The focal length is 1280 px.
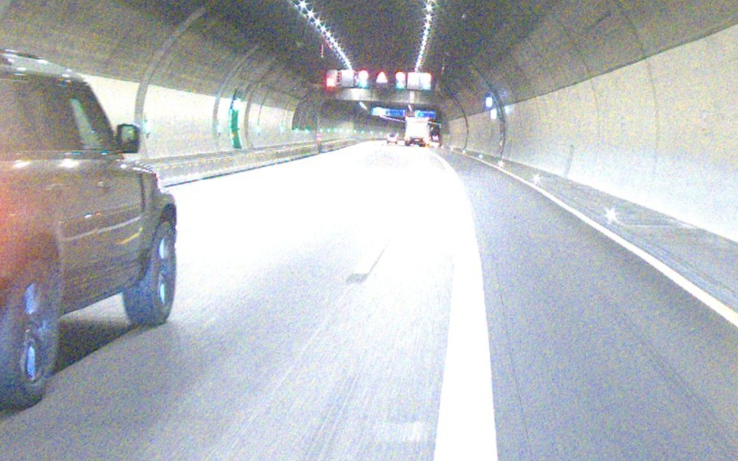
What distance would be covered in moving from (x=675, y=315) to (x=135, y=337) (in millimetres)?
4347

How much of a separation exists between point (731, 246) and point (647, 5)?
8.74 m

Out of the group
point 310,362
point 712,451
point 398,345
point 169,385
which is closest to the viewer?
point 712,451

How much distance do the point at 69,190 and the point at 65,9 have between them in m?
32.0

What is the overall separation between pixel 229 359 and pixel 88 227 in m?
1.25

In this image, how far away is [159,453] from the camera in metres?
6.29

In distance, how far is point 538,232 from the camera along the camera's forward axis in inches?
750

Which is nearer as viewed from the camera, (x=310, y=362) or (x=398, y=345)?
(x=310, y=362)

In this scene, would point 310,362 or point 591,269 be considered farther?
point 591,269

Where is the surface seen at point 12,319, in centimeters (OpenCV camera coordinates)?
(-191, 45, 723)

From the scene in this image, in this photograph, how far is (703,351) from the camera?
876 centimetres

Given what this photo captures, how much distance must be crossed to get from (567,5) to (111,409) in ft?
89.9

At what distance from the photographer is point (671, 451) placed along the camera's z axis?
242 inches

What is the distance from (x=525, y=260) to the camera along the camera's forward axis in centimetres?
1497

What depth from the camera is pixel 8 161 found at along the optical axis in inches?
277

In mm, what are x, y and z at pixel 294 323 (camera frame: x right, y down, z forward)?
(-581, 697, 10324)

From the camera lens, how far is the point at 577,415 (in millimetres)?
6855

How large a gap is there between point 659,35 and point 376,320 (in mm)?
15037

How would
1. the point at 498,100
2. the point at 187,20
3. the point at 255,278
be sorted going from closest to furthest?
1. the point at 255,278
2. the point at 187,20
3. the point at 498,100

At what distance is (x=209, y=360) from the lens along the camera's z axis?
8679 mm

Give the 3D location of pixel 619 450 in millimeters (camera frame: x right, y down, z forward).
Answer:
(1220, 1020, 6211)

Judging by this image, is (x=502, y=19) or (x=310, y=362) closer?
(x=310, y=362)

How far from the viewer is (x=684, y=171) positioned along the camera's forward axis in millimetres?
22859
